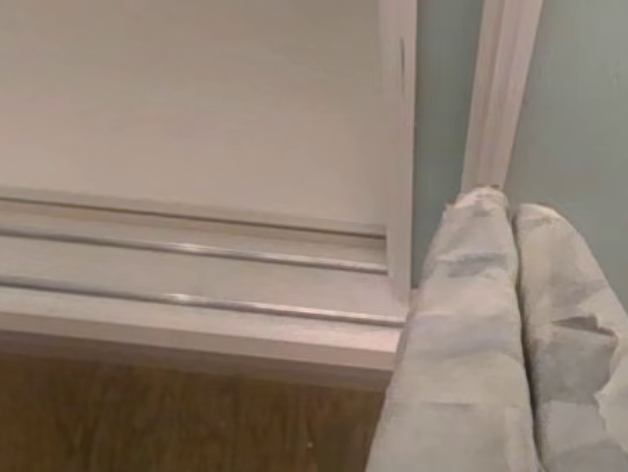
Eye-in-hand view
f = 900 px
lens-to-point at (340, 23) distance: 75.3 cm
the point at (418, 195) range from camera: 49.8 cm
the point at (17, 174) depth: 71.3 cm
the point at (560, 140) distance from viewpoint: 37.5 cm
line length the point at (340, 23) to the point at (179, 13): 13.2 cm
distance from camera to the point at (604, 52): 32.1 cm
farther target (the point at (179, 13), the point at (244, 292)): the point at (179, 13)
